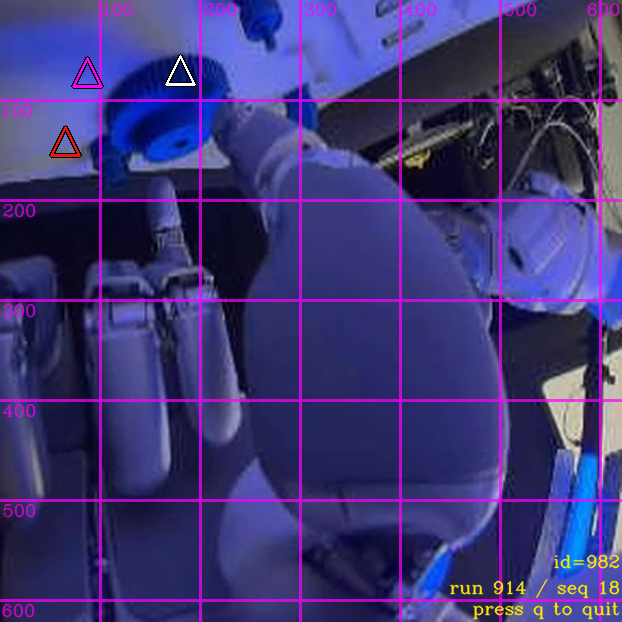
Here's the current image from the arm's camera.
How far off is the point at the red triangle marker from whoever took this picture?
3.6 in
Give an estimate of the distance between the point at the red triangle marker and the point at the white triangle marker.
2.6 in
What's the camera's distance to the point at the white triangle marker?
3.4 in
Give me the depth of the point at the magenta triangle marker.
2.6 in
